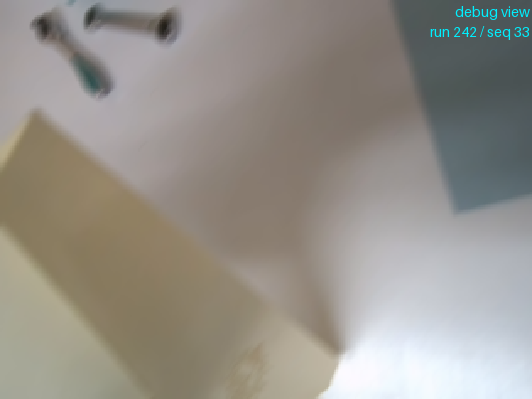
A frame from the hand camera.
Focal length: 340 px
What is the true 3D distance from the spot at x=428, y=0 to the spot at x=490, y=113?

About 0.07 metres.

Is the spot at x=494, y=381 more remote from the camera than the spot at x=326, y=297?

No.

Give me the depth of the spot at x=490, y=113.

About 0.19 metres.

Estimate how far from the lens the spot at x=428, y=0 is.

About 0.20 metres.

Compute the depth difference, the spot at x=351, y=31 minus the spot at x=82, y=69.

About -0.15 metres.

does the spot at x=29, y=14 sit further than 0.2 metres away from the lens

Yes.

